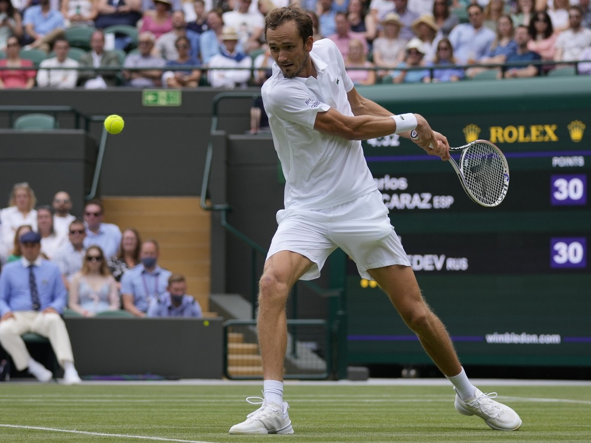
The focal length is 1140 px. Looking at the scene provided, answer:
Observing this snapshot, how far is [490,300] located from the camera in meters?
12.5

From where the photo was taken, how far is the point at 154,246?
13.8 m

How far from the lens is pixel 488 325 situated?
12.5 m

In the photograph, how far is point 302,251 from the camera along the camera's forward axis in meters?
5.61

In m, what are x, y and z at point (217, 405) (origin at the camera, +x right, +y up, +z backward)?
(-0.56, -1.33, -8.20)

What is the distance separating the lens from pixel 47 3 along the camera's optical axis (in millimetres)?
18561

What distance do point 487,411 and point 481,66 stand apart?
7.76 m

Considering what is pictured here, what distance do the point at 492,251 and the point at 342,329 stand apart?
1976mm

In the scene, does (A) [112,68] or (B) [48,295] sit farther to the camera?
(A) [112,68]

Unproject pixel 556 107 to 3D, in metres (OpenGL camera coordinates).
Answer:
(2.85, 1.25, -12.38)

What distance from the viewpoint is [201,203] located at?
49.2 ft

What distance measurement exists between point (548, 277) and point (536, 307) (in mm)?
363

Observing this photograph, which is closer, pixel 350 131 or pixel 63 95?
pixel 350 131

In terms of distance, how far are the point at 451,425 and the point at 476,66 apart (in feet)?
24.7

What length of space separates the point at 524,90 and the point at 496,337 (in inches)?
108

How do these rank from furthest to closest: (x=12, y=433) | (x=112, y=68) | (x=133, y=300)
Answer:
(x=112, y=68) > (x=133, y=300) > (x=12, y=433)

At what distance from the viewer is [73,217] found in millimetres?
14551

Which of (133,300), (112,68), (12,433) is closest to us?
(12,433)

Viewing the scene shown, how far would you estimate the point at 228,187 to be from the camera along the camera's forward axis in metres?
16.1

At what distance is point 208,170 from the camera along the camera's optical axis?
15558 mm

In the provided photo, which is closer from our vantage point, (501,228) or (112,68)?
(501,228)

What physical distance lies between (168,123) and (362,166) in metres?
11.3

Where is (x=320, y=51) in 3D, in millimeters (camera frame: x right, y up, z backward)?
(126, 874, -5831)
